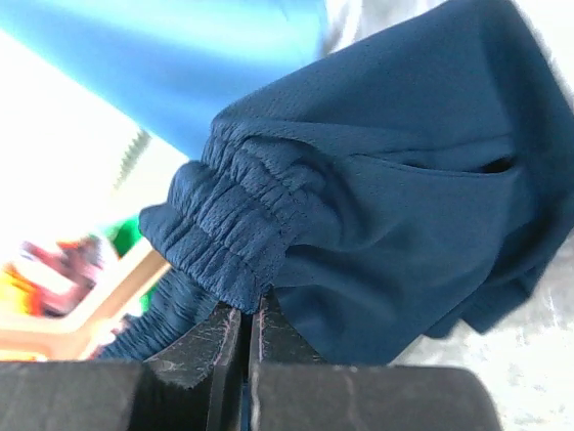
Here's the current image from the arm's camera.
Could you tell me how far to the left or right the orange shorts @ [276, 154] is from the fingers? I can't tell, because I don't see any orange shorts.
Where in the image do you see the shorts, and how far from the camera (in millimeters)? [391, 195], 171 mm
